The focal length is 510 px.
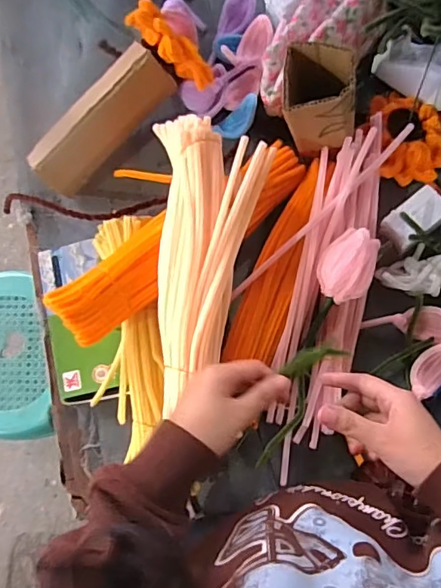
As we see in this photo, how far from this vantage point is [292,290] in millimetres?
532

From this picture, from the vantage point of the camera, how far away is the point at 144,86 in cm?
57.7

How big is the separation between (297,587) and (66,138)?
495mm

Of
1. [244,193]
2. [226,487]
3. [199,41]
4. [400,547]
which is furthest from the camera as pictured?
[199,41]

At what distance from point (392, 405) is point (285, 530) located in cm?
13.1

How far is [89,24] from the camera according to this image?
0.668 metres

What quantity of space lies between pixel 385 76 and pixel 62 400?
0.518 meters

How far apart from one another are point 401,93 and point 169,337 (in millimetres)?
385

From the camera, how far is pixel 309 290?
20.80 inches

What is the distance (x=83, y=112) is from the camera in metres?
0.570

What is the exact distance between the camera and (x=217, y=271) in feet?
1.557

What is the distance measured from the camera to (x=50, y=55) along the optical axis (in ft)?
2.212

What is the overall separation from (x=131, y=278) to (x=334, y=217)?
0.216m

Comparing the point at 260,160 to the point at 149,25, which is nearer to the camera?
the point at 260,160

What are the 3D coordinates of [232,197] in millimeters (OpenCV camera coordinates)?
(12, -89, 482)

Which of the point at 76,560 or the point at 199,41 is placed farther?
the point at 199,41

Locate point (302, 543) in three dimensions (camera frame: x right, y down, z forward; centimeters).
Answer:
(5.7, 17.2, 33.8)

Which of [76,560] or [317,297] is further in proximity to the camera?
[317,297]

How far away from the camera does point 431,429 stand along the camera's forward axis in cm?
38.0

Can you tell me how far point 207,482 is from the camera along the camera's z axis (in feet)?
1.763

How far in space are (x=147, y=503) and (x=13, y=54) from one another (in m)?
0.604

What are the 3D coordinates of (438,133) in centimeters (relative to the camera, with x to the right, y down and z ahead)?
(23.4, -17.1, 54.3)

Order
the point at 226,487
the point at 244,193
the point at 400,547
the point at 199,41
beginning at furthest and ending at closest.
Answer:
the point at 199,41, the point at 226,487, the point at 244,193, the point at 400,547
